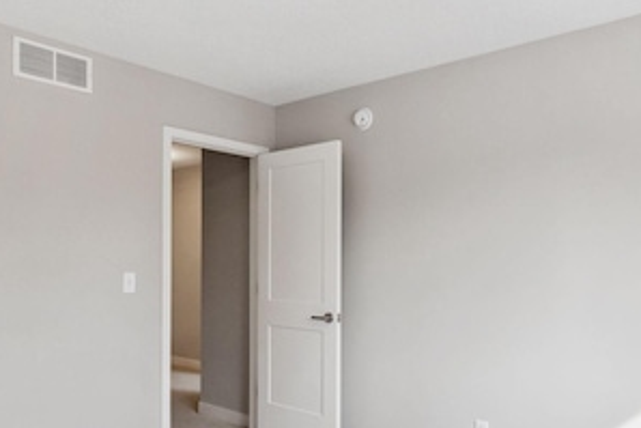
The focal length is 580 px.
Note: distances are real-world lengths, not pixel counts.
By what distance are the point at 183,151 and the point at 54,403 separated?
13.6 ft

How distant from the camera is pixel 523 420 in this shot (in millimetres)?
2972

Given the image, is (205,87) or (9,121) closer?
(9,121)

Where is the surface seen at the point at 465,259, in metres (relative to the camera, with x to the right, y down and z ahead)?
(0.85, 0.27, 3.30)

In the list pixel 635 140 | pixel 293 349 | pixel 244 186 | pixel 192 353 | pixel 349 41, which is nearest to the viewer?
pixel 635 140

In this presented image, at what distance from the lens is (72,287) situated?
3228mm

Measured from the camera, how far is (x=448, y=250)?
3.39 meters

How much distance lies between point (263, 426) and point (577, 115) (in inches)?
115

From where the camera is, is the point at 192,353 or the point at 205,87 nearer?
the point at 205,87

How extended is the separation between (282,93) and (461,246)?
5.65ft

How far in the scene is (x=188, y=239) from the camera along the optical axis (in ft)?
24.7

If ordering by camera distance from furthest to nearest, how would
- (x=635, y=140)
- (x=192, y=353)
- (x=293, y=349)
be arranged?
(x=192, y=353)
(x=293, y=349)
(x=635, y=140)

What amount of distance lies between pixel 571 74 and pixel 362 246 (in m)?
1.63

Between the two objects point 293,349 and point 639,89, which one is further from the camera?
point 293,349

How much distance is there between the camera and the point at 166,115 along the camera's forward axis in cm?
377

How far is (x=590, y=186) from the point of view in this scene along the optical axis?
113 inches

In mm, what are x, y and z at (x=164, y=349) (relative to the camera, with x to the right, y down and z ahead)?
(-972, 870, 3633)

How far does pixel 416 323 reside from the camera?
3508 millimetres

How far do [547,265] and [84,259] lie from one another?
2533mm

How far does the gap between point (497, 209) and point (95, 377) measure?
8.10 ft

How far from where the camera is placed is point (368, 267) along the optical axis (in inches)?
150

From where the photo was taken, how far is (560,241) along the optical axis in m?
2.94

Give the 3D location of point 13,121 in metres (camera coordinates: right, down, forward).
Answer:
(-1.55, -0.45, 3.09)
